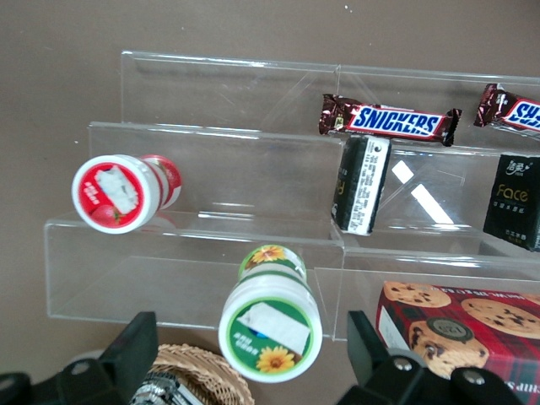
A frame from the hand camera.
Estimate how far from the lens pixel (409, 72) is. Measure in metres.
0.368 metres.
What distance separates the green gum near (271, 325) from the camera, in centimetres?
16.7 centimetres.
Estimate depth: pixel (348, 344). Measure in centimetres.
13.5 centimetres.
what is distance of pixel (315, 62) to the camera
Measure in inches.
14.5 inches.
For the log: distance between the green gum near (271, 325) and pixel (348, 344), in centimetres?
4.6 centimetres.
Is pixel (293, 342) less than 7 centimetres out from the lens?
No.
